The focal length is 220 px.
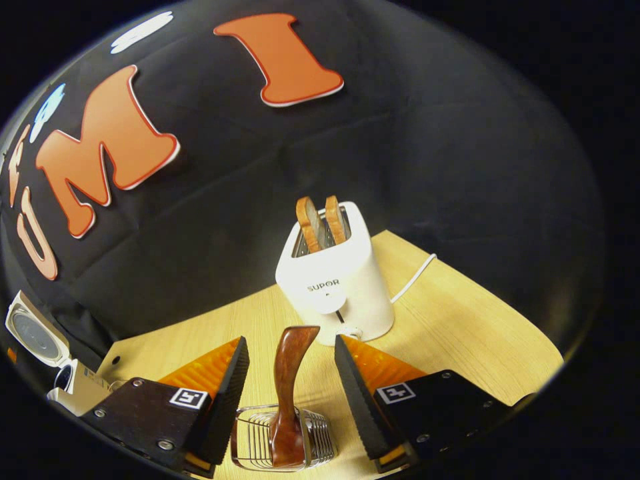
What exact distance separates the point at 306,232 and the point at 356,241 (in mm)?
75

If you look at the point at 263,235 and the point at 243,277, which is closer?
the point at 263,235

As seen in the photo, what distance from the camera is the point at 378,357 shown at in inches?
4.06

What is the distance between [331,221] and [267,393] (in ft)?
0.98

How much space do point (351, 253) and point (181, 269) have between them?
37.4cm

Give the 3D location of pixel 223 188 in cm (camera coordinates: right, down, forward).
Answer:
(-16.5, -10.4, 33.3)

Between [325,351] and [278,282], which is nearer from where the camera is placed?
[278,282]

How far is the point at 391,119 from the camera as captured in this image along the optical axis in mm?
353

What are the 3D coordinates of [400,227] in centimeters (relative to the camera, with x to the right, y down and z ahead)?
(20.0, -3.7, 50.5)

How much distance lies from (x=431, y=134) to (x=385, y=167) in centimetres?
14.3

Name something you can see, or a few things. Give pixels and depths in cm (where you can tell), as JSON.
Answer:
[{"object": "toaster", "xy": [337, 280], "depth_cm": 21.5}, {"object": "wooden table", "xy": [456, 327], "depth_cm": 23.4}, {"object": "wire chopstick holder", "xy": [317, 433]}]

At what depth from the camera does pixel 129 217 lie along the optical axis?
11.28 inches

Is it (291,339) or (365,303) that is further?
(365,303)

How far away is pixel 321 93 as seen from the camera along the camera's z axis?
292mm

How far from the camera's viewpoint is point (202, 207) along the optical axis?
33.7 cm

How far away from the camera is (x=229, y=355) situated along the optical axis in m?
0.10

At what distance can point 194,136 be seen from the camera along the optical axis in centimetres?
26.7

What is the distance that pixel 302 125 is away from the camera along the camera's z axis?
0.32 meters
